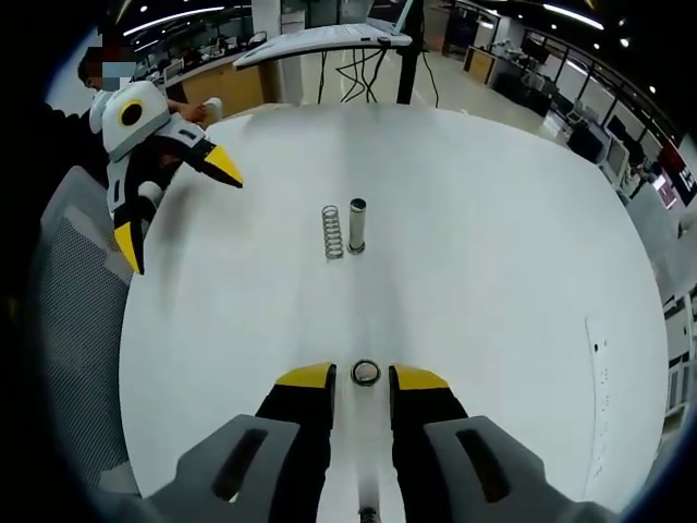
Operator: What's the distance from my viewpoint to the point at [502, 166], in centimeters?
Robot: 29.4 centimeters
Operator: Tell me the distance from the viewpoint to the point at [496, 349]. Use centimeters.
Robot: 16.9 centimeters
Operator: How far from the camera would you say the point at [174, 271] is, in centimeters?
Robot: 19.0 centimeters
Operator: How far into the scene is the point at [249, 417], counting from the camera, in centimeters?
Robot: 6.0 centimeters
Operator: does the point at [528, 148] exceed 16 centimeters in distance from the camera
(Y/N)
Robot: Y
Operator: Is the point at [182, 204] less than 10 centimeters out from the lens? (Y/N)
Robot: N
